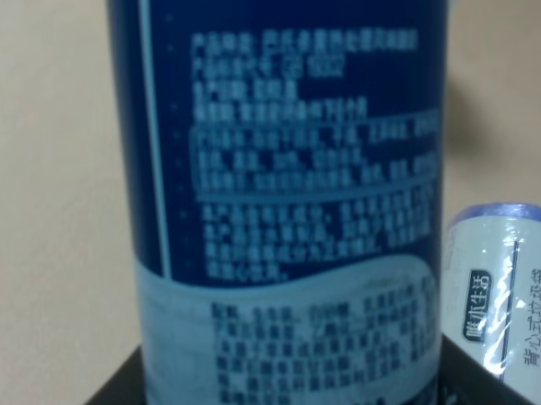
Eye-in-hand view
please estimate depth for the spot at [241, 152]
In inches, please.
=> 2.6
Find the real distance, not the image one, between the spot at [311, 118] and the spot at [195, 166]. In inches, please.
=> 0.6
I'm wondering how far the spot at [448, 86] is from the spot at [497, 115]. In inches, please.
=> 1.5
